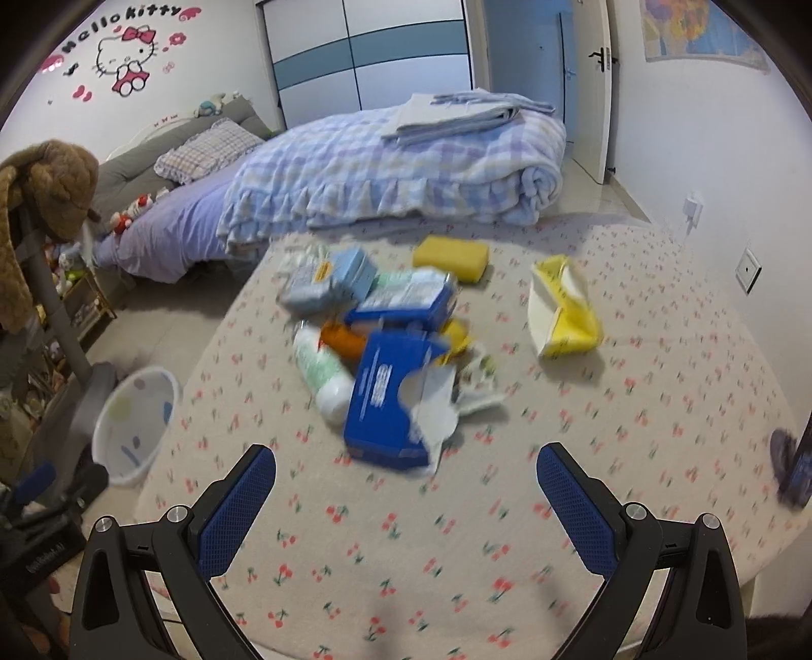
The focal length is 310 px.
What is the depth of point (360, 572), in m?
0.176
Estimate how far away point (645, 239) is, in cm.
42.7
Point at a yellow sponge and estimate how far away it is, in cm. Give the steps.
Position in the image: (452, 255)
Endpoints: (413, 252), (487, 264)
Apparent size = √((487 - 413)² + (264 - 252)²) = 75 px
Physical size ≈ 9.3 cm
Distance from the camera = focal length × physical size / apparent size = 310 × 9.3 / 75 = 38.4 cm
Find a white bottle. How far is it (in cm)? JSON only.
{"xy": [331, 384], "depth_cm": 24.9}
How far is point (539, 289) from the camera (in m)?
0.350
